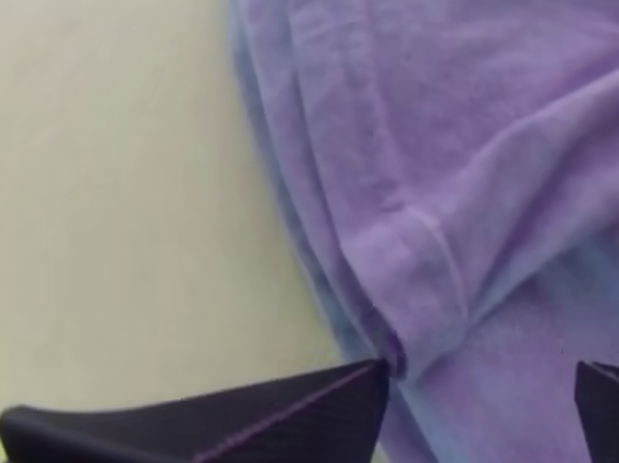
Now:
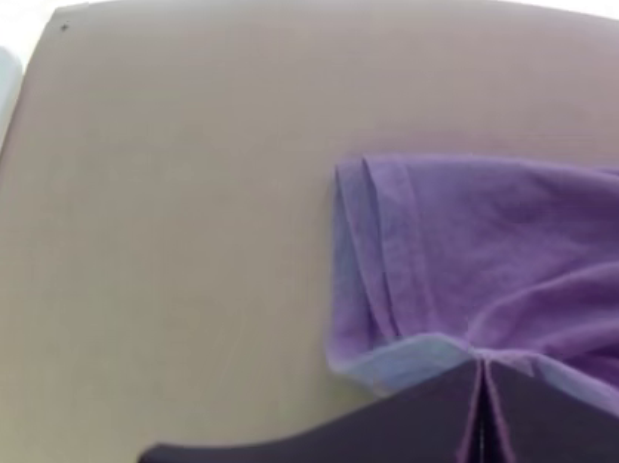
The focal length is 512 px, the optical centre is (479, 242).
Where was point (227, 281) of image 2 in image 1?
[61, 129]
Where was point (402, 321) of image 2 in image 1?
[325, 154]
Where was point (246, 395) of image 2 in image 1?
[80, 311]
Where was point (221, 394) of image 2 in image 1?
[46, 313]
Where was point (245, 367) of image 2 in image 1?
[77, 263]
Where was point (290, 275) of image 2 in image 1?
[151, 102]
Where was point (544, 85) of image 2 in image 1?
out of view
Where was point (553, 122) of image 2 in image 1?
out of view
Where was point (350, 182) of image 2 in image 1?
out of view
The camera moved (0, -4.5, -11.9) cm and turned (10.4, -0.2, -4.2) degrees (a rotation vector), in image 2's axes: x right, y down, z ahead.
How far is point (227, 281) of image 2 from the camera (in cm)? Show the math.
Same point in image 1: (61, 129)
Lens distortion: too large to triangulate
Depth by eye ~ 24.8 cm
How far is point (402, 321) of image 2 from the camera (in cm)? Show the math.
Same point in image 1: (325, 154)
Lens distortion: too large to triangulate
Depth by eye ~ 25.6 cm
